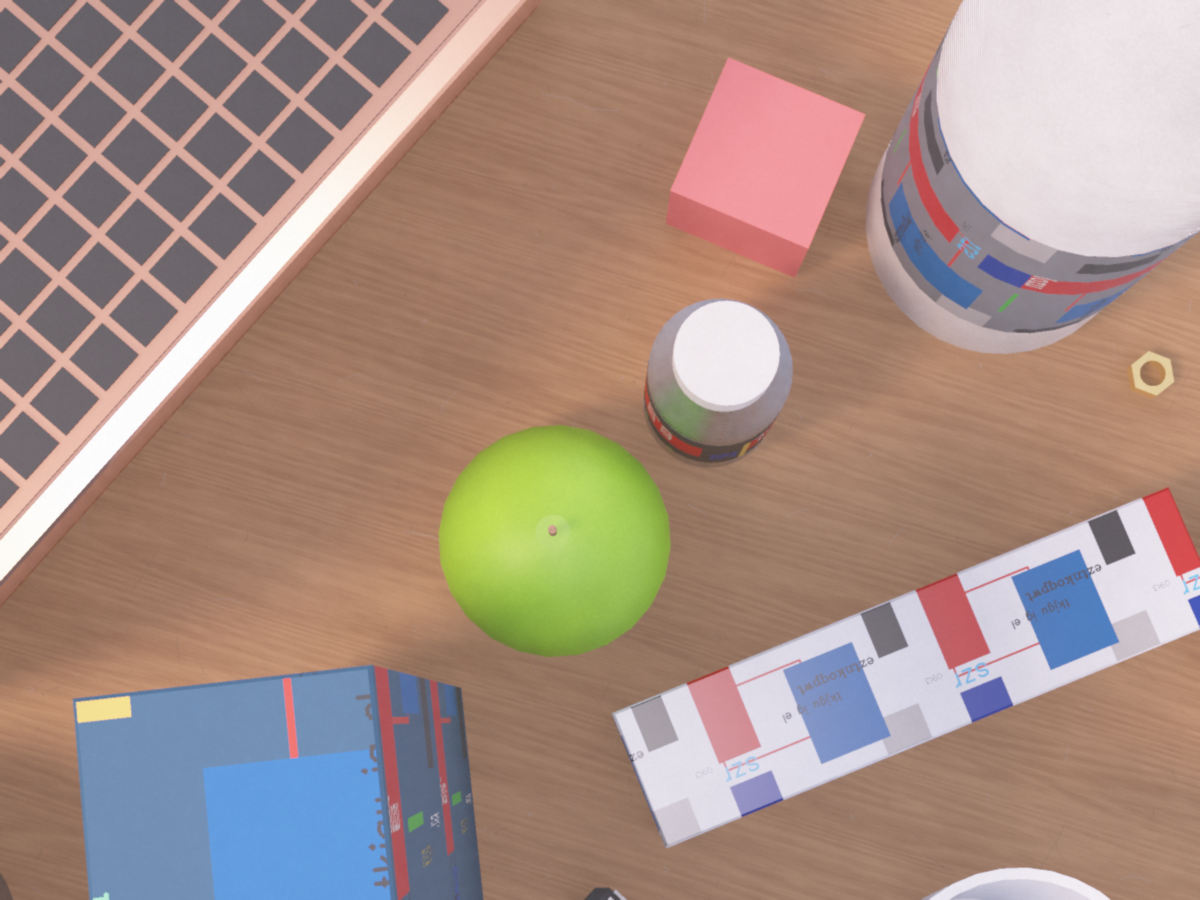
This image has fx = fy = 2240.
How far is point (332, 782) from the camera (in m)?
0.427
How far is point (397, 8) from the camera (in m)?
0.738
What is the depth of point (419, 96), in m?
0.539
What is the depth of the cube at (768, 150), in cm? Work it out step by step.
Actual span ≈ 5.9 cm
Endpoints: (727, 248), (796, 86)
Span in pixels = √((796 − 727)² + (248 − 86)²) = 176 px
Depth = focal length × actual span ÷ span in pixels = 2240 × 5.9 ÷ 176 = 75.1 cm
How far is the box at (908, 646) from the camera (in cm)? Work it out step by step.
Actual span ≈ 4.4 cm
Endpoints: (890, 600), (944, 733)
Span in pixels = √((944 − 890)² + (733 − 600)²) = 144 px
Depth = focal length × actual span ÷ span in pixels = 2240 × 4.4 ÷ 144 = 68.4 cm
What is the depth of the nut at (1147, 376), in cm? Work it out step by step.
Actual span ≈ 1.6 cm
Endpoints: (1131, 390), (1169, 359)
Span in pixels = √((1169 − 1131)² + (390 − 359)²) = 49 px
Depth = focal length × actual span ÷ span in pixels = 2240 × 1.6 ÷ 49 = 73.1 cm
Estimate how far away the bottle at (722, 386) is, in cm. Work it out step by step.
Actual span ≈ 4.2 cm
Endpoints: (651, 351), (778, 414)
Span in pixels = √((778 − 651)² + (414 − 351)²) = 142 px
Depth = focal length × actual span ÷ span in pixels = 2240 × 4.2 ÷ 142 = 66.3 cm
